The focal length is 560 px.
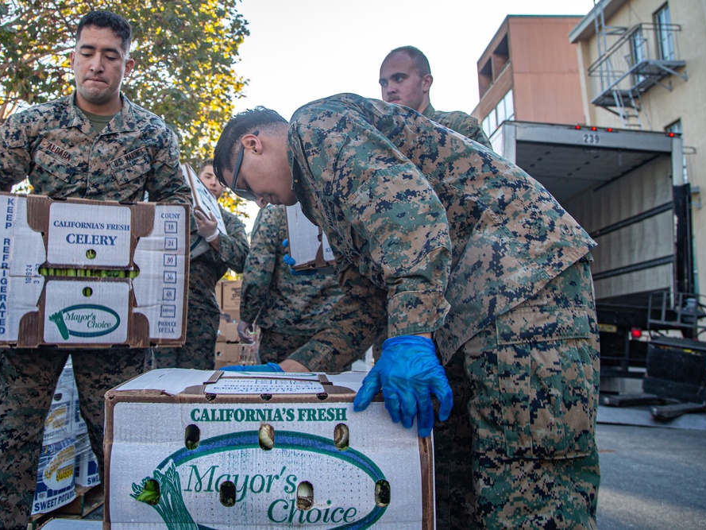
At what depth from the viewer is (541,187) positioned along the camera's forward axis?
1584mm

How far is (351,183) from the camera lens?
1389mm

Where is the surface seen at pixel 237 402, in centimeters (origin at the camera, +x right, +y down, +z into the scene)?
(-26, 31, 124)

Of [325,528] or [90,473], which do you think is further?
[90,473]

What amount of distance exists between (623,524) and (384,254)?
235 cm

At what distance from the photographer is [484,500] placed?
136 centimetres

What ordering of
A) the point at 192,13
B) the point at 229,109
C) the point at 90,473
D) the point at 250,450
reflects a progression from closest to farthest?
the point at 250,450 → the point at 90,473 → the point at 192,13 → the point at 229,109

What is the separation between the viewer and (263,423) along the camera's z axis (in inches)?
48.6

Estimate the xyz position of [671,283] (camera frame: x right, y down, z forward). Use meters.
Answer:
(4.06, 0.23, 7.21)

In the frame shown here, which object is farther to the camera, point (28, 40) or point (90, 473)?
point (28, 40)

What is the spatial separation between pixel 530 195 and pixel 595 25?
53.2 ft

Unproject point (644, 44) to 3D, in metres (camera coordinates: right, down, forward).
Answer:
(6.91, -5.24, 13.39)

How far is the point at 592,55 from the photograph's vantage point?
1609 cm

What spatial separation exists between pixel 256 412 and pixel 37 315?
1109mm

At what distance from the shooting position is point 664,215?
780cm

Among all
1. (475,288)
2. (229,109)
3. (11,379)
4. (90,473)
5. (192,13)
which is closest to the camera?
(475,288)

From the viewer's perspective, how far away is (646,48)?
13.3 meters

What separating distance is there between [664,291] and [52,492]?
24.2ft

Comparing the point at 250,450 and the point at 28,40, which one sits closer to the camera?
the point at 250,450

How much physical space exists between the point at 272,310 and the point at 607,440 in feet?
11.7

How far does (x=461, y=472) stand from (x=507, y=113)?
22258 mm

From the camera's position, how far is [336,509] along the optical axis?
1.23 m

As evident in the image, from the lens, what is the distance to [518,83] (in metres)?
21.1
